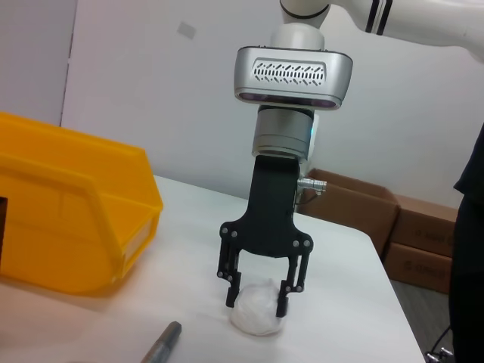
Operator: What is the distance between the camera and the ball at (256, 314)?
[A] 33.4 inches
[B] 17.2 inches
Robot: B
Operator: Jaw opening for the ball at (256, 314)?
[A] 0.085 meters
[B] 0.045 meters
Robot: B
